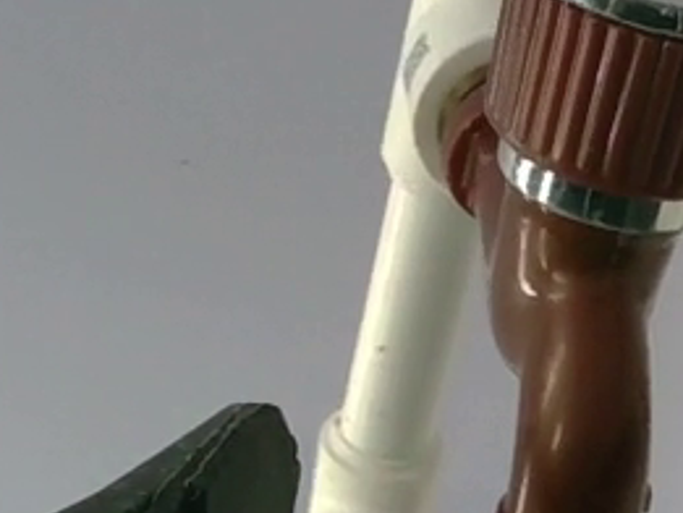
How far are point (268, 160) and point (391, 396) from each other? Report lengths in inches. Number only. Answer: 15.5
How far are point (550, 14) and point (548, 119) from each other? Report lengths in inches. Number only. Answer: 0.5
How far are point (362, 158) and point (634, 336) from each other? Report lengths in inches. Number only. Answer: 20.8
